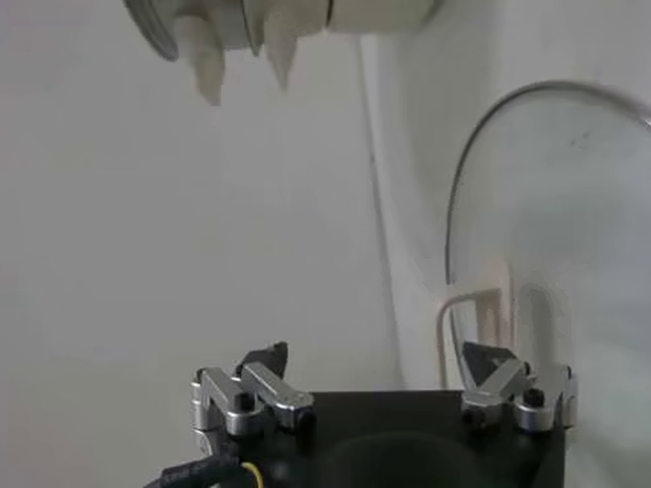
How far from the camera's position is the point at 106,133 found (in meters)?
0.633

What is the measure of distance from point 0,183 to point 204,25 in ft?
1.636

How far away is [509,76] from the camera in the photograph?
0.827 feet

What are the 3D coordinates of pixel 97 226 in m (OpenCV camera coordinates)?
(-0.324, -0.025, 0.641)

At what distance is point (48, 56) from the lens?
0.623 m

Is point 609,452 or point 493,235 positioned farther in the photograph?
point 493,235

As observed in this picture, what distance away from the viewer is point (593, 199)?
0.647 feet

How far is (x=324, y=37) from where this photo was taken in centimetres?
65.2

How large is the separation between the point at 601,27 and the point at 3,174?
28.50 inches

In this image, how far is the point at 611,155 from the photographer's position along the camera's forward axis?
182 millimetres

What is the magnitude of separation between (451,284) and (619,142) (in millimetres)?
236

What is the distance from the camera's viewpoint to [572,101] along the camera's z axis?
202 millimetres

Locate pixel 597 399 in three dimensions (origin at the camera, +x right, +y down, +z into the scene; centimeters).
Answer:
(13.9, 8.0, 21.2)

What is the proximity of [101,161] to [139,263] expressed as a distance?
0.503 ft

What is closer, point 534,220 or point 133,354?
point 534,220

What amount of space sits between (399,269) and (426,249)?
13.5 cm

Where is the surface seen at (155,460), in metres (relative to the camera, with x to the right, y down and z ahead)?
(-0.256, 0.328, 0.669)

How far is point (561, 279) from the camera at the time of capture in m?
0.229

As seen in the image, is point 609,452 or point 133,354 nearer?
point 609,452

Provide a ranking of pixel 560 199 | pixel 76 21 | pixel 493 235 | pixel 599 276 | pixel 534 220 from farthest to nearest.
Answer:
pixel 76 21 > pixel 493 235 > pixel 534 220 > pixel 560 199 > pixel 599 276

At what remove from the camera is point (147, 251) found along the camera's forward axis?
0.648 m

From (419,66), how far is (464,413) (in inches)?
13.25

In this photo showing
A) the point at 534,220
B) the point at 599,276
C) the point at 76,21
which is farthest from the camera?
the point at 76,21
